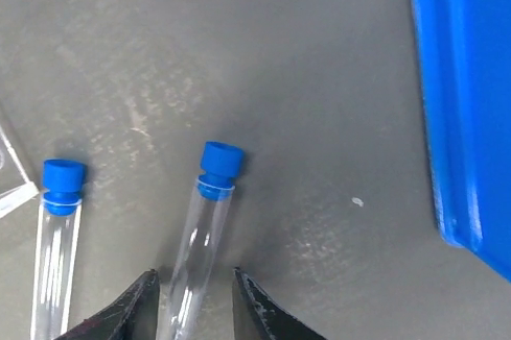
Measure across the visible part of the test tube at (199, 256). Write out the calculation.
Physical span ~ 1.3 cm
Endpoints: (179, 251), (214, 260)
Apparent span = sqrt((214 - 179)**2 + (260 - 251)**2) = 36 px
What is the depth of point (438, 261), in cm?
14.6
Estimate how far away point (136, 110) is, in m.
0.134
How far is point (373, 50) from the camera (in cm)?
12.4
